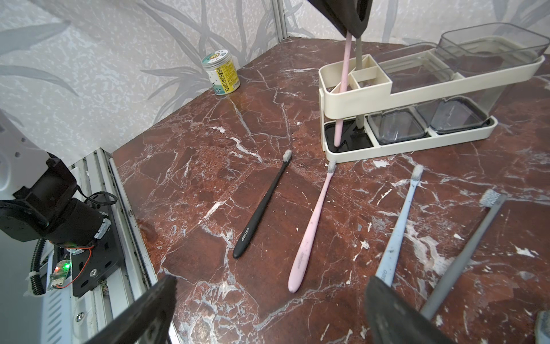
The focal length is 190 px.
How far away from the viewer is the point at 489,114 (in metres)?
0.28

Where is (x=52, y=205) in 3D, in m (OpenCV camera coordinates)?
(-0.293, 0.041, 0.262)

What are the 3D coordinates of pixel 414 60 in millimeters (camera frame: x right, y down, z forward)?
(206, -148, 271)

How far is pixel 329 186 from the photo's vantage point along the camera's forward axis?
0.29 metres

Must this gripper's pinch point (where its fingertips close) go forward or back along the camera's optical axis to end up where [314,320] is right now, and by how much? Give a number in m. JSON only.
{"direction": "forward", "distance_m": 0.102}

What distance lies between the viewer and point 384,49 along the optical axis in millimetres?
500

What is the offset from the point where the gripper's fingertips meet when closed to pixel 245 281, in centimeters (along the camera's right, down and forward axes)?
(-2.8, 7.3, 14.2)

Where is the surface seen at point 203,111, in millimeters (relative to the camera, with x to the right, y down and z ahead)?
(-181, -159, 537)

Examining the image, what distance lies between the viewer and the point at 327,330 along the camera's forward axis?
190mm

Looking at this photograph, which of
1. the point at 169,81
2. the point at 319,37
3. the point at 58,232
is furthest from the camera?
the point at 319,37

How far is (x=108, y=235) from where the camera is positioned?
1.075 feet

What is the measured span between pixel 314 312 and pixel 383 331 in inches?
5.57

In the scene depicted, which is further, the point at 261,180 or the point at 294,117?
the point at 294,117

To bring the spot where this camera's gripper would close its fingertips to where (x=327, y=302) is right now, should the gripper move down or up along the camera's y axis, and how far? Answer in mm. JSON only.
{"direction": "down", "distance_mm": 77}

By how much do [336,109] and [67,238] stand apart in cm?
42.6

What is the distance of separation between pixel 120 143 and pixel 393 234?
0.71 meters

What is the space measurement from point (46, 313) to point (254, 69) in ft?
2.19

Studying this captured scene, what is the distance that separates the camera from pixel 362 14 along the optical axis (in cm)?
19.1

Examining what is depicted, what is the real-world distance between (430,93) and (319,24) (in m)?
0.56

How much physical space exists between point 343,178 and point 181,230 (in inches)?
10.40

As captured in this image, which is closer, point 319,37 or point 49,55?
point 49,55

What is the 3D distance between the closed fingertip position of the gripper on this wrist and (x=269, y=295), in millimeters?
150

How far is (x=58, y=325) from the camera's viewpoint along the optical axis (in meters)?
0.26

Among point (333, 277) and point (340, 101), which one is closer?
point (333, 277)

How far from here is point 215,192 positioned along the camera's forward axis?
0.34m

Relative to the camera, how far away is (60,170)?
279mm

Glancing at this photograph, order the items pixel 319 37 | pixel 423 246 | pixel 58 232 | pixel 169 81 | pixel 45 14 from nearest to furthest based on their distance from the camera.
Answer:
pixel 423 246, pixel 58 232, pixel 45 14, pixel 169 81, pixel 319 37
